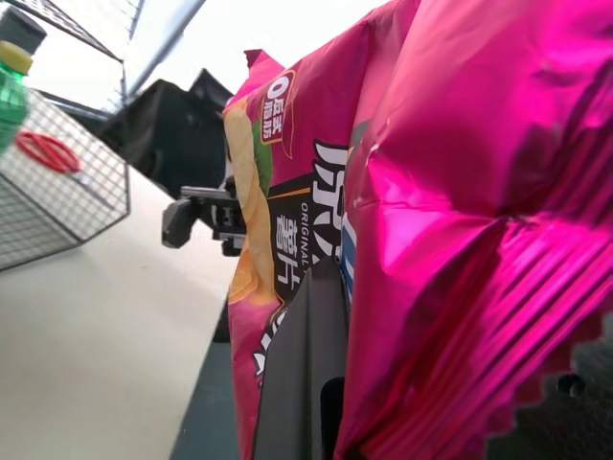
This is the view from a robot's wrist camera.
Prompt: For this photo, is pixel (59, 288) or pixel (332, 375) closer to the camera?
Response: pixel (332, 375)

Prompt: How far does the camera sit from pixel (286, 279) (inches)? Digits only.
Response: 5.2

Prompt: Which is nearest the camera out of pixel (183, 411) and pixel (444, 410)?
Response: pixel (444, 410)

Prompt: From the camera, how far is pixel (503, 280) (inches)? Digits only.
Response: 2.4

